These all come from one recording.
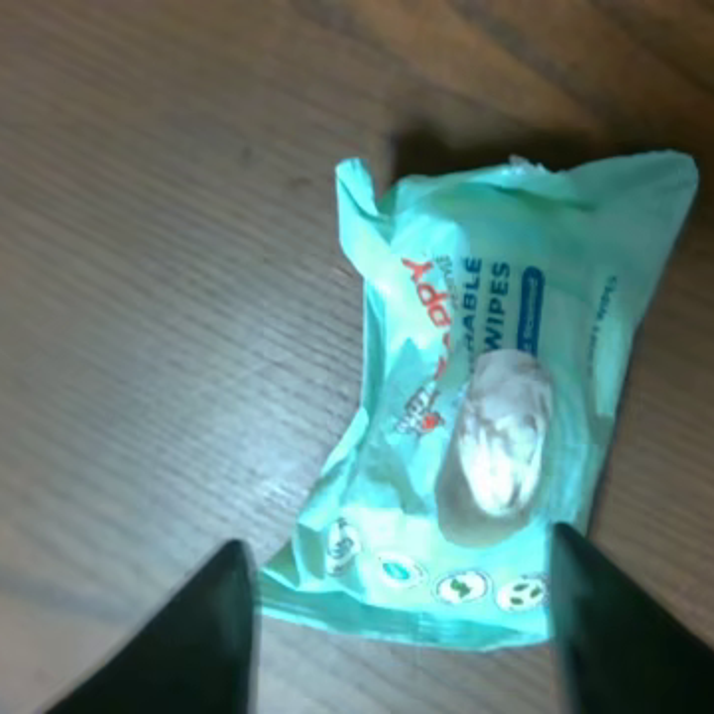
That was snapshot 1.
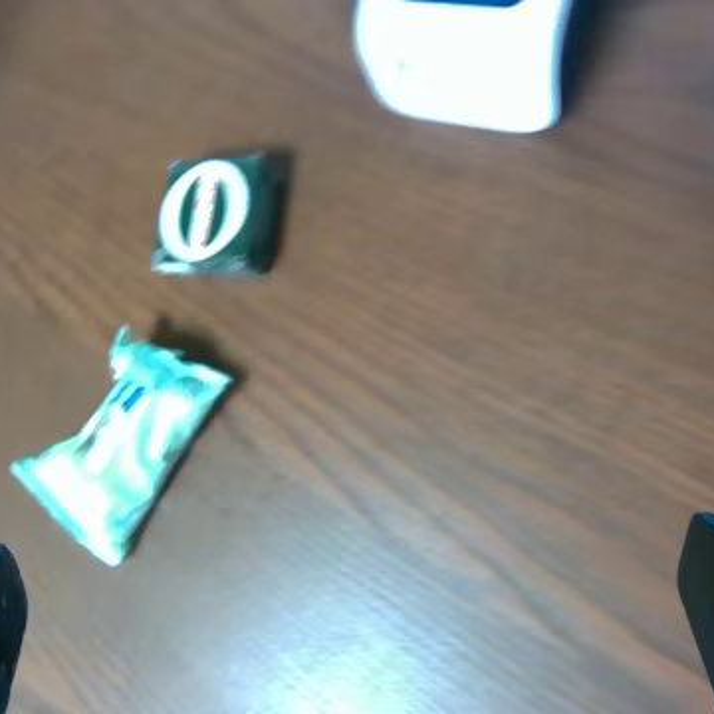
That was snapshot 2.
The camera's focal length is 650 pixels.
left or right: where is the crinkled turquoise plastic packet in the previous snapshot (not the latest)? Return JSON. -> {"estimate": "right"}
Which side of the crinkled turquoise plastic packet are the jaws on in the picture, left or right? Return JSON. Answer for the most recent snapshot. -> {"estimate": "right"}
